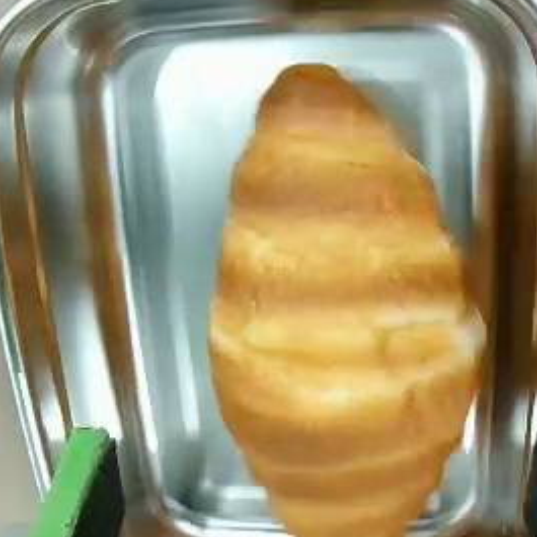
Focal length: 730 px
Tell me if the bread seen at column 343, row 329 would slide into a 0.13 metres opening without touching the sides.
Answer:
yep
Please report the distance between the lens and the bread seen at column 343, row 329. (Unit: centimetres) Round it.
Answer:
16 centimetres
